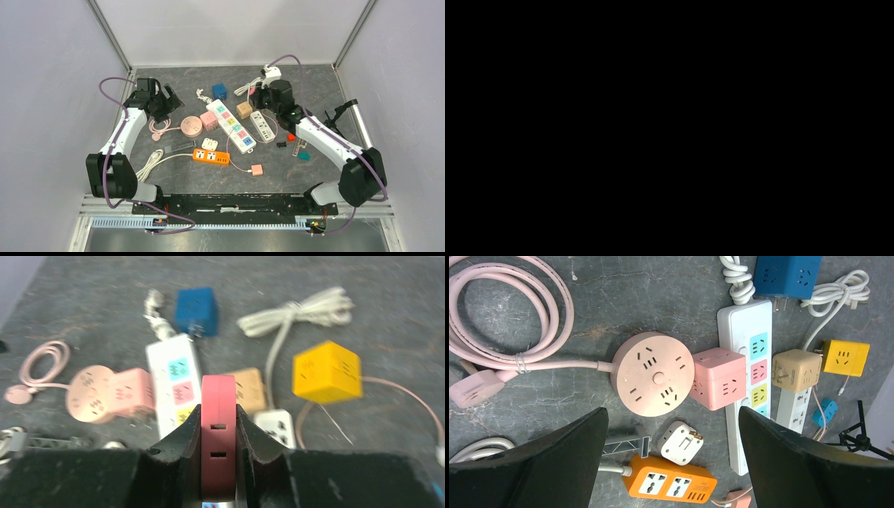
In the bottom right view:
How far into the scene is the blue cube seen at (787, 275), counting from the camera? Report lengths in centimetres. Roughly is fine. Answer in a sentence.
Answer:
The camera is separated from the blue cube seen at (787, 275) by 28cm.
How big is the sideways gap from the hand to the blue cube seen at (787, 275), and which way? Report lengths in centimetres. Roughly is fine. Answer in a sentence.
Answer:
With respect to the gripper tips, the lateral displacement of the blue cube seen at (787, 275) is 14cm to the right.
is it lined up with the round pink socket seen at (651, 372) within 3.3cm or not
Reply YES or NO.
Answer:
NO
Does the pink cube seen at (718, 377) appear on the left or right relative to the tool tip? Answer in a sentence.
Answer:
Relative to the gripper, the pink cube seen at (718, 377) is on the right.
quick check: the long white power strip seen at (735, 329) left or right of the tool tip
Answer in a sentence.
Answer:
Horizontally, the long white power strip seen at (735, 329) is offset from the gripper to the right.
Could you estimate how far the orange strip seen at (669, 485) is from the fingertips of the gripper? Report lengths in centimetres. Roughly is fine. Answer in a sentence.
Answer:
The Euclidean distance from the gripper fingertips to the orange strip seen at (669, 485) is 23cm.
Would moving the gripper 4cm in its pointing direction leave it still before the pink cube seen at (718, 377)? Reply YES or NO.
Answer:
YES
What's the approach distance from the fingertips to the round pink socket seen at (651, 372)? Report lengths in centimetres. Roughly is fine. Answer in a sentence.
Answer:
Ignoring sideways offset, the round pink socket seen at (651, 372) is ahead of the fingertips along the tool axis by 9cm.
